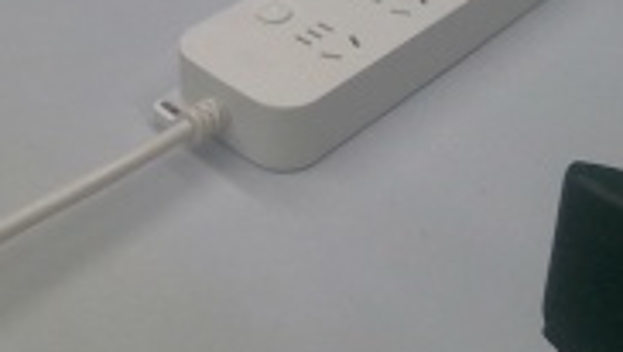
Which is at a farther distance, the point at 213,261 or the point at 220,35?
the point at 220,35

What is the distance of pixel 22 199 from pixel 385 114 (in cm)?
14.8

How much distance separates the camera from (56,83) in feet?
1.034

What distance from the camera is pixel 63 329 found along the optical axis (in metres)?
0.225

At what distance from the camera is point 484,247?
0.265 m

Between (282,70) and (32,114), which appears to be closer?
(282,70)

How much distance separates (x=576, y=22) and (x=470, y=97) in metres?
0.082

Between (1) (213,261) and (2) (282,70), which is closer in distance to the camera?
(1) (213,261)

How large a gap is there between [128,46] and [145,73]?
0.92 inches

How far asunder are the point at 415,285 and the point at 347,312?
0.025 meters

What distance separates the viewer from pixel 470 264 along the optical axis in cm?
25.9

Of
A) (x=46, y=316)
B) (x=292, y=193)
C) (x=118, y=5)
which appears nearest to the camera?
(x=46, y=316)

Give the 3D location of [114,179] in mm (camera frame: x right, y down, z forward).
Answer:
(-68, 1, 250)

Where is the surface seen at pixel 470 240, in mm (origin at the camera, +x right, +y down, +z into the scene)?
(52, 22, 267)

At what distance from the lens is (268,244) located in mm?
258

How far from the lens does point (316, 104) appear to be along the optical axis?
26.8cm

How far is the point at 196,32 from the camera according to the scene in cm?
29.3

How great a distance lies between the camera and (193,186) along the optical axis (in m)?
0.276

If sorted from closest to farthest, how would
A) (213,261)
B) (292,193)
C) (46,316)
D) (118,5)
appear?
(46,316)
(213,261)
(292,193)
(118,5)

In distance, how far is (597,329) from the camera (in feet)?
0.314

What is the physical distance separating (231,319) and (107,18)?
0.188 metres

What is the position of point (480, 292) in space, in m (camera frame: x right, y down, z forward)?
(0.052, 0.037, 0.252)
